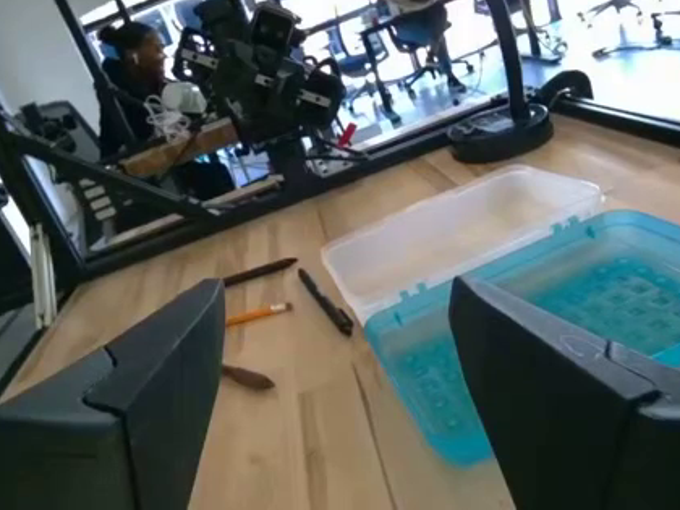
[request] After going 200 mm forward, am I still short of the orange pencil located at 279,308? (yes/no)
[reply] Yes.
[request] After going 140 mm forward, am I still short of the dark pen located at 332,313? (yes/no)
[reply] Yes.
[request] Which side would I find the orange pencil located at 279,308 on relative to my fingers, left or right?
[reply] Left.
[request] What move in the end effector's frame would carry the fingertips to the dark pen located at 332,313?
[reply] Right 16 mm, down 175 mm, forward 294 mm.
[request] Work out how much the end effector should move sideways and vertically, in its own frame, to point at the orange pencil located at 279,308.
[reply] Left 31 mm, down 194 mm.
